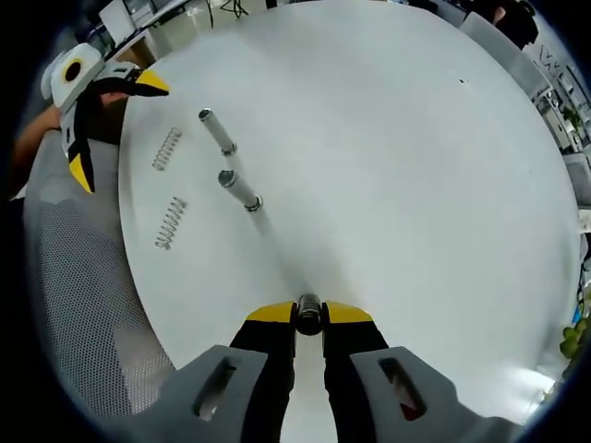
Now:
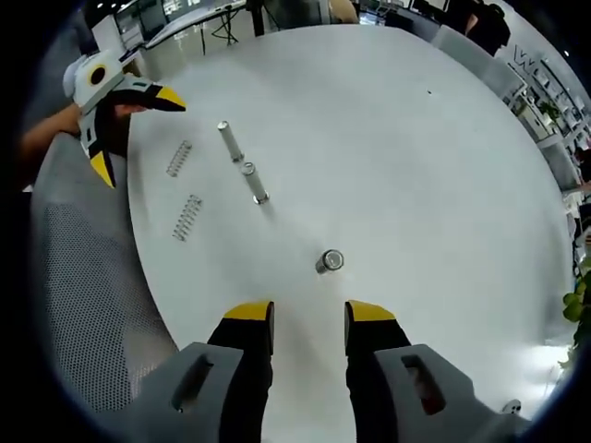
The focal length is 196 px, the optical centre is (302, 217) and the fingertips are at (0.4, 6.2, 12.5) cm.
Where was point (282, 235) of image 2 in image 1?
[272, 243]
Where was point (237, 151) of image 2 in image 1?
[228, 142]
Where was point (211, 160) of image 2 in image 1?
[201, 150]
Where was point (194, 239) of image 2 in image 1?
[178, 248]
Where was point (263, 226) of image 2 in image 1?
[253, 234]
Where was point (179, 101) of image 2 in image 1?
[161, 85]
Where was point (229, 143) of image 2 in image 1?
[216, 134]
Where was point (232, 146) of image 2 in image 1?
[220, 137]
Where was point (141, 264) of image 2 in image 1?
[130, 268]
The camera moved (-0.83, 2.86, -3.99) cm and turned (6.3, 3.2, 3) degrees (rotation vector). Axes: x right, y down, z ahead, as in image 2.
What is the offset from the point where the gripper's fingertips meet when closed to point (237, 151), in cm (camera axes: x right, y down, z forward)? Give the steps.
Same point in image 1: (228, 142)
Lens distortion: too large to triangulate
Estimated depth ≈ 21.2 cm
Right of the camera ≈ -7.6 cm
Down from the camera ≈ -7.7 cm
Offset = (right, down, depth) − fingertips = (-7.6, -7.7, 21.2) − (0.4, 6.2, 12.5) = (-8.0, -13.9, 8.7) cm
Between the fingers? no
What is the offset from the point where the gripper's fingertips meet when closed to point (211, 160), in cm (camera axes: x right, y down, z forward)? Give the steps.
Same point in image 1: (201, 150)
Lens distortion: too large to triangulate
Estimated depth ≈ 22.3 cm
Right of the camera ≈ -11.6 cm
Down from the camera ≈ -7.3 cm
Offset = (right, down, depth) − fingertips = (-11.6, -7.3, 22.3) − (0.4, 6.2, 12.5) = (-12.0, -13.5, 9.8) cm
Between the fingers? no
